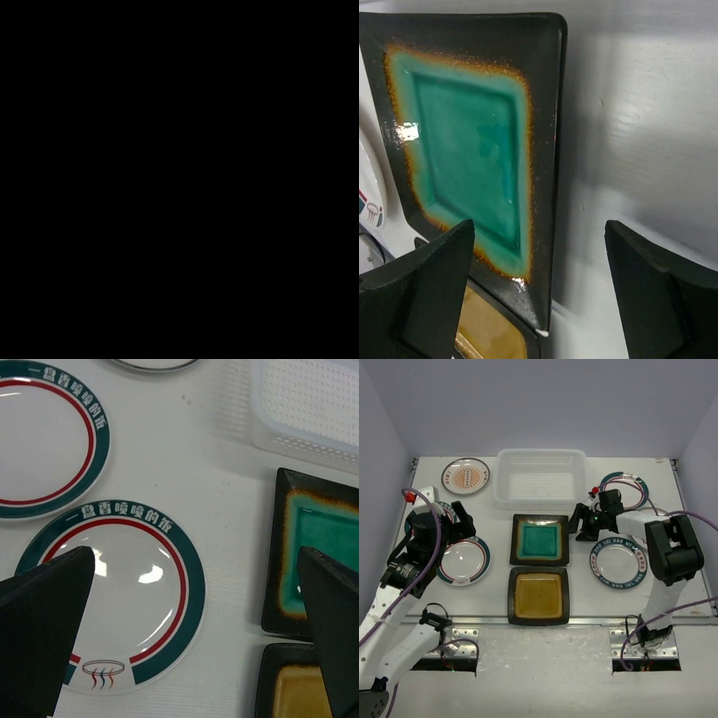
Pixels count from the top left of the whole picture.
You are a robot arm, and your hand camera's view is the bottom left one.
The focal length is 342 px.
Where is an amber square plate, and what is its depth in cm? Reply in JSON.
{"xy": [301, 696], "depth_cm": 37.8}
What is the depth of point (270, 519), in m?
0.440
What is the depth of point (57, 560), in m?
0.121
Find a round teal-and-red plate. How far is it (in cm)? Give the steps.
Position in the image: (113, 599)
Endpoints: (81, 506), (156, 677)
Apparent span = sqrt((156 - 81)^2 + (677 - 506)^2) = 187 px
True span: about 19.4 cm
Distance from the camera = focal length * true span / apparent span = 342 * 19.4 / 187 = 35.5 cm
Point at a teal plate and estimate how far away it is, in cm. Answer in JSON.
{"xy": [336, 537], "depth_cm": 44.9}
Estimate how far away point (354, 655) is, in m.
0.093
